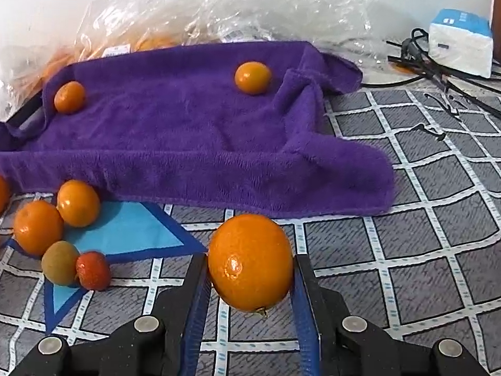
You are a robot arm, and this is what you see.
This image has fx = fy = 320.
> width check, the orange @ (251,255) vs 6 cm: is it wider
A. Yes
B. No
B
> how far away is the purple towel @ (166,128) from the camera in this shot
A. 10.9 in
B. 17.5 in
A
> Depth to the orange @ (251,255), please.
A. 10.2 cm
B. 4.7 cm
A
